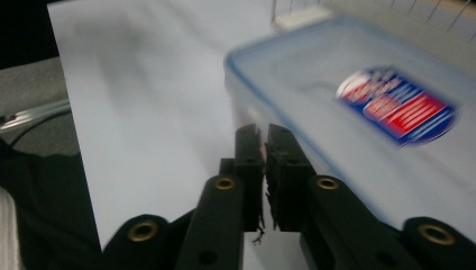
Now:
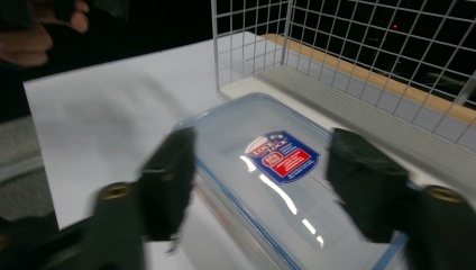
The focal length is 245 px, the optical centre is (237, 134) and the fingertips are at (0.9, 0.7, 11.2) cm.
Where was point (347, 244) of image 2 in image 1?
out of view
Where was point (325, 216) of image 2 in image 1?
out of view
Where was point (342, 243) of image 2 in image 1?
out of view
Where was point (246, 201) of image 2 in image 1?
[346, 171]
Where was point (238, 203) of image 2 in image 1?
[335, 170]
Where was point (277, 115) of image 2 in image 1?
[376, 45]
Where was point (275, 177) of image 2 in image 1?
[388, 137]
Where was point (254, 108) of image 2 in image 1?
[339, 35]
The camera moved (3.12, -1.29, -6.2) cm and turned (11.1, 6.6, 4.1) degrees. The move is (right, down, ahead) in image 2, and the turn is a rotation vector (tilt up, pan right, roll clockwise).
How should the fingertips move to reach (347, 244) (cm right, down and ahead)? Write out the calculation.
Match in image 1: out of view, so can't triangulate
Estimated depth ≈ 14.7 cm
Right of the camera = (x - centre x) · depth / focal length = (347 - 237) · 14.7 / 245 = 6.6 cm
Down from the camera = (y - centre y) · depth / focal length = (244 - 134) · 14.7 / 245 = 6.6 cm
Offset = (right, down, depth) - fingertips = (6.6, 6.6, 14.7) - (0.9, 0.7, 11.2) = (5.7, 5.9, 3.5) cm
Between the fingers? no
